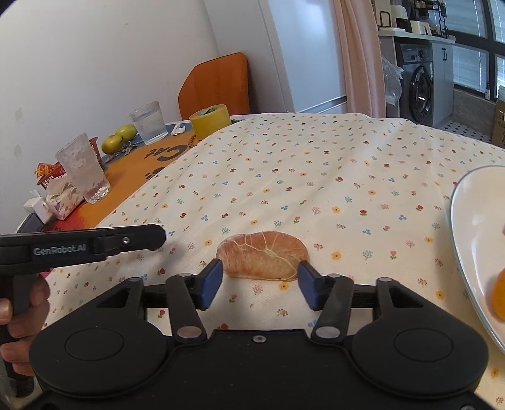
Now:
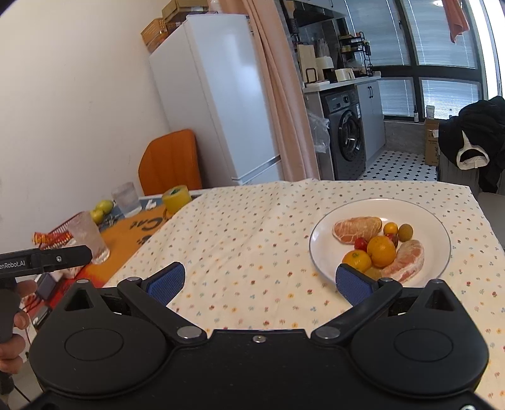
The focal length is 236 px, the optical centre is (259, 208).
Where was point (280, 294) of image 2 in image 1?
hidden
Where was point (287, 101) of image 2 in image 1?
[359, 36]
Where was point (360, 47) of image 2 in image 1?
[435, 6]
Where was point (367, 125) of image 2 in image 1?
[438, 88]
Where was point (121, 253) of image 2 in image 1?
[121, 191]
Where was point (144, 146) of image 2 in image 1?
[186, 70]
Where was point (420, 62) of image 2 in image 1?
[497, 38]
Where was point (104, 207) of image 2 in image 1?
[125, 133]
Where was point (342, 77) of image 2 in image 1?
[417, 29]
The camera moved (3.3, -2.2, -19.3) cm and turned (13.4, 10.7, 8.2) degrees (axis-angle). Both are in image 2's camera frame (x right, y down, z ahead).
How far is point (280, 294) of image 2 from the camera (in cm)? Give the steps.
Match in image 1: hidden, so can't triangulate
Depth ≈ 30.6 cm
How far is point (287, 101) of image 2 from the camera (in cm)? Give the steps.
Match in image 1: (359, 36)
Lens distortion: too large to triangulate
Depth ≈ 119.4 cm
